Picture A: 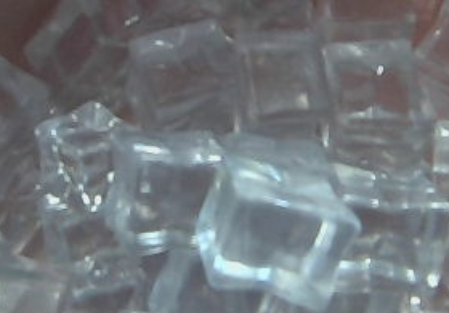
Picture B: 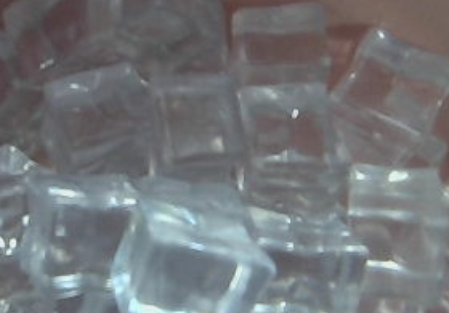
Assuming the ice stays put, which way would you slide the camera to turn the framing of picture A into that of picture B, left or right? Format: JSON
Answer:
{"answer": "right"}
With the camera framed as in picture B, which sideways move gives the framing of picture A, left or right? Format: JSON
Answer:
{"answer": "left"}
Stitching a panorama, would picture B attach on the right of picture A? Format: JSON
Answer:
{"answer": "yes"}
